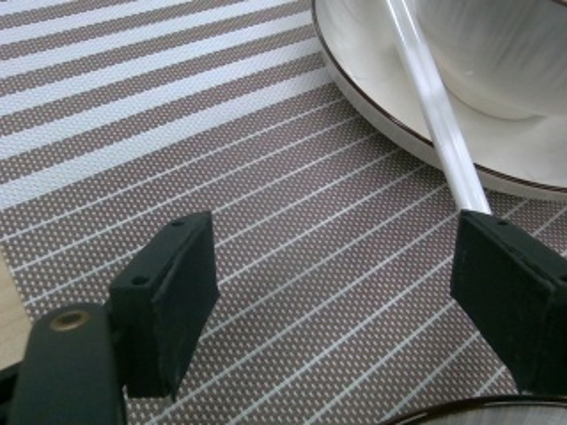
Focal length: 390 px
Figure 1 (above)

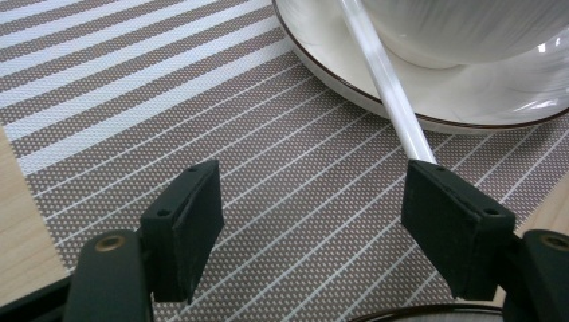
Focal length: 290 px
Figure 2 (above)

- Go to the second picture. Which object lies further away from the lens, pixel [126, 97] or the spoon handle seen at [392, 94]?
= pixel [126, 97]
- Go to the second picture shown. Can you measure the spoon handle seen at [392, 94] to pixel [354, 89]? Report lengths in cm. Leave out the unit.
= 1.8
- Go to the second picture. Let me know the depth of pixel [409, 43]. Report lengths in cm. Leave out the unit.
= 13.8
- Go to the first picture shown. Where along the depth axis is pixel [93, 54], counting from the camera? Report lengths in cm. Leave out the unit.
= 18.4
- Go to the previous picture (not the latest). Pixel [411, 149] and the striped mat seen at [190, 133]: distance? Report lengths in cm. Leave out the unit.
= 9.1
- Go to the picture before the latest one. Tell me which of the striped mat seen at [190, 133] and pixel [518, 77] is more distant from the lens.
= striped mat seen at [190, 133]
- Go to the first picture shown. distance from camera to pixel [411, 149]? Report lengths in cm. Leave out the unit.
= 14.3
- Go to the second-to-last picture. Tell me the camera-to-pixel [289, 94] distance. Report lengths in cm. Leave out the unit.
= 18.4
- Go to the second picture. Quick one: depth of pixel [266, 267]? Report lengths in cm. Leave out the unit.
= 11.8
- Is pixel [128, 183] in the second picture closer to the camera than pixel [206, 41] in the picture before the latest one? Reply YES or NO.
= YES.
